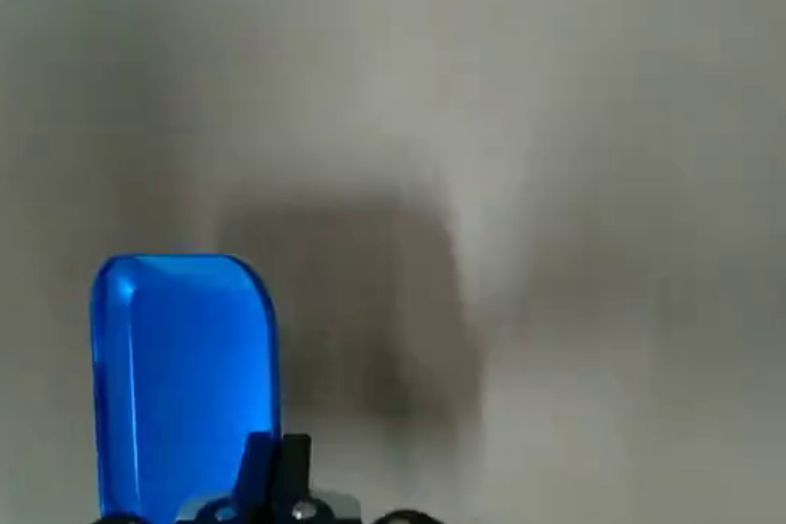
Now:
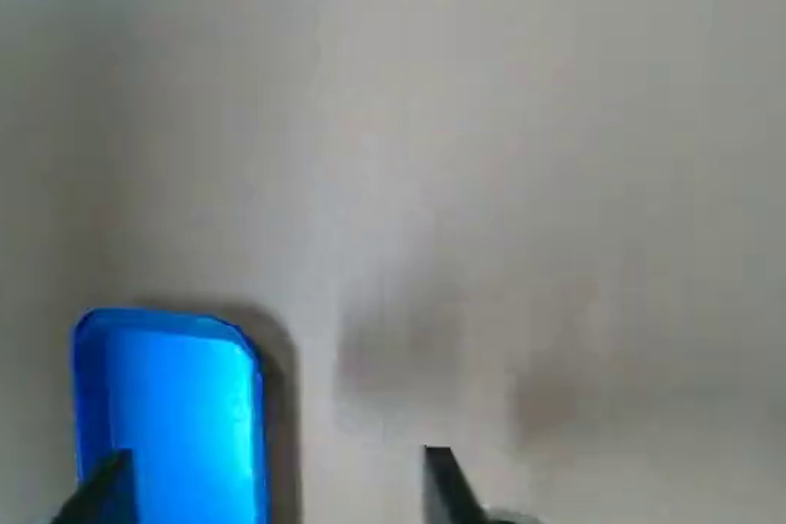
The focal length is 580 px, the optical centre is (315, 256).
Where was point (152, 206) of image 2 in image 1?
[207, 135]
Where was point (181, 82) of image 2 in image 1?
[214, 2]
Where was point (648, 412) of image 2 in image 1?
[765, 236]
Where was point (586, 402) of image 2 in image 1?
[691, 238]
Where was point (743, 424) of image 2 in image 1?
out of view
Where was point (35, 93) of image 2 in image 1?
[78, 51]
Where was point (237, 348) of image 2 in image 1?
moved
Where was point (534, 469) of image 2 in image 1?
[642, 322]
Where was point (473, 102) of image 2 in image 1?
out of view
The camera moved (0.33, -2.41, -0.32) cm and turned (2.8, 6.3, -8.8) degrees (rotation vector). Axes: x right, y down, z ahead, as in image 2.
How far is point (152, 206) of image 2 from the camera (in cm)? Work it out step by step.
In image 1: (207, 135)
Lens distortion: small
Corrected for the turn = (207, 135) rotated by (-2.8, -6.3, 8.8) degrees = (159, 141)
Parallax in y = 141 - 206 = -65 px
Pixels from centre = 141 - 256 = -115 px
Depth = (focal length * move down - pixels from centre * move ahead) / parallax = (580 * (-2.41) - (-115) * (-0.32)) / (-65) = (-1397.8 - 36.8) / (-65) = -1434.6 / (-65) = 22.1 cm
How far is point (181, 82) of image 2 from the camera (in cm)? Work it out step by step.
In image 1: (214, 2)
Lens distortion: small
Corrected for the turn = (214, 2) rotated by (-2.8, -6.3, 8.8) degrees = (188, 13)
Parallax in y = 13 - 82 = -69 px
Pixels from centre = 13 - 256 = -243 px
Depth = (focal length * move down - pixels from centre * move ahead) / parallax = (580 * (-2.41) - (-243) * (-0.32)) / (-69) = (-1397.8 - 77.76) / (-69) = -1475.56 / (-69) = 21.4 cm
